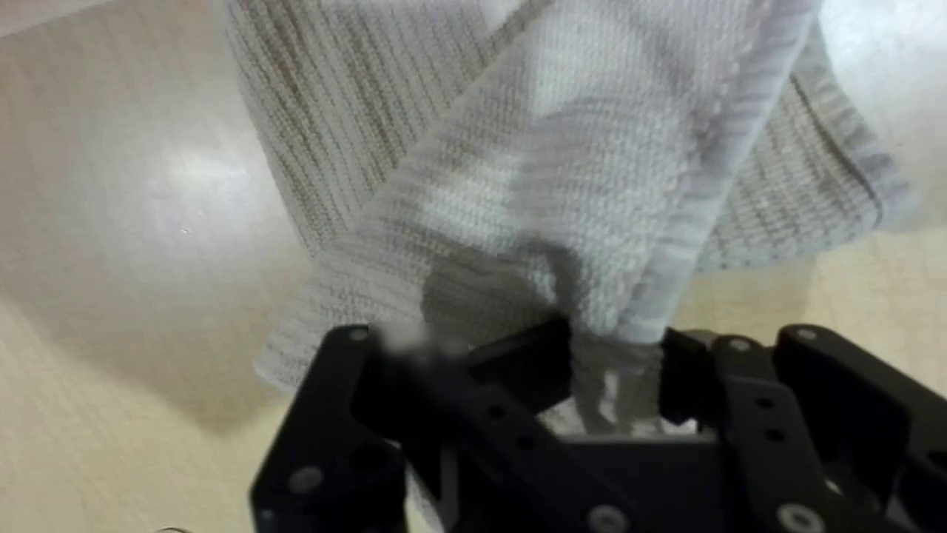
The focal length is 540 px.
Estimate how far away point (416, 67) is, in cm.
21.5
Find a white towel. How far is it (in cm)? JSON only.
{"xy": [592, 177], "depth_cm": 14.4}
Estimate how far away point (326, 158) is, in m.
0.23
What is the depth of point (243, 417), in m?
0.29
